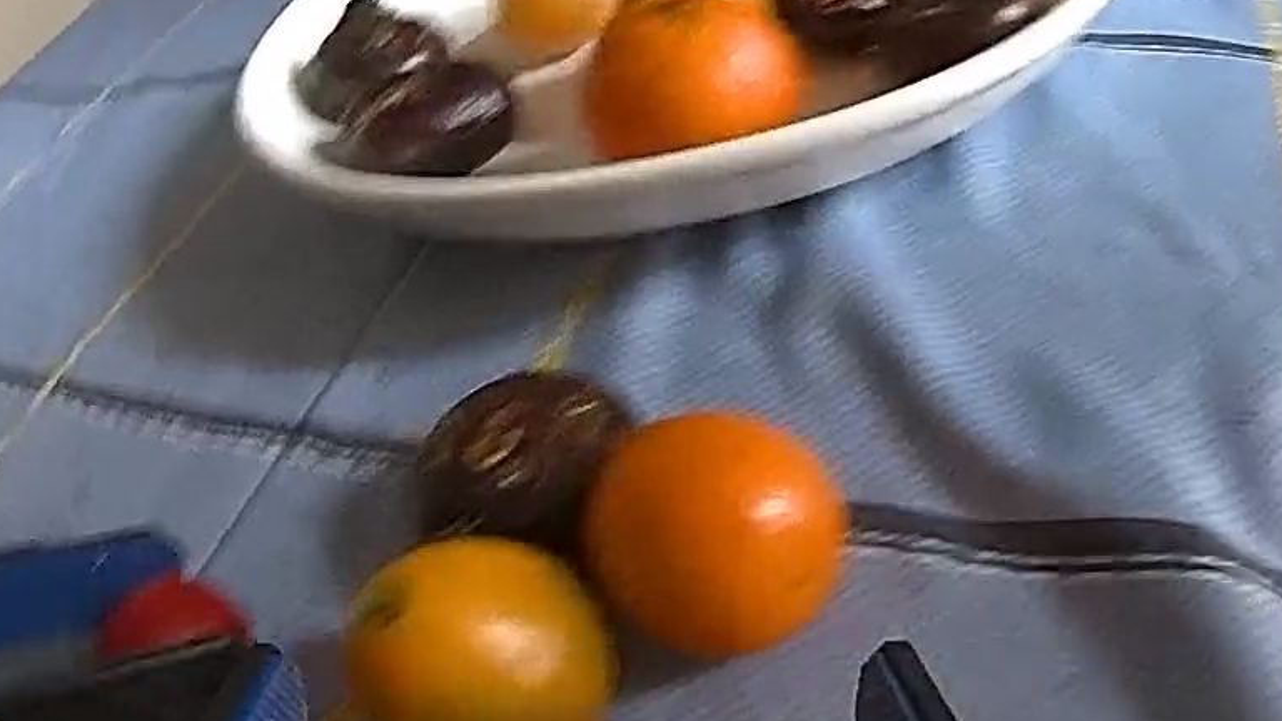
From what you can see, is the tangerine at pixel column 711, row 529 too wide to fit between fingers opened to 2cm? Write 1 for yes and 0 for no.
1
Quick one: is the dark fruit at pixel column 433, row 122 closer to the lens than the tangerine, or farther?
Farther
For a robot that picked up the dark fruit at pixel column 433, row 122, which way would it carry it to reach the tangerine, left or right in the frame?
Right
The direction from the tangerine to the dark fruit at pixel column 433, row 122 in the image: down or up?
Up
